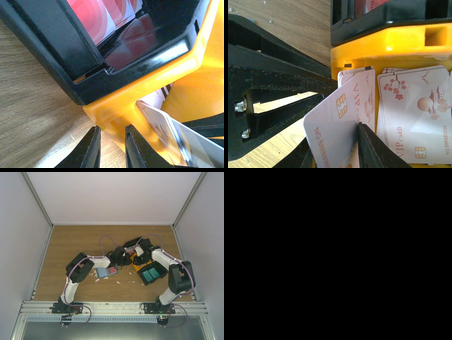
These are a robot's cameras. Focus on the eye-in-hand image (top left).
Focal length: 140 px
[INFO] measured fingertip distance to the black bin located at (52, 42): 7cm
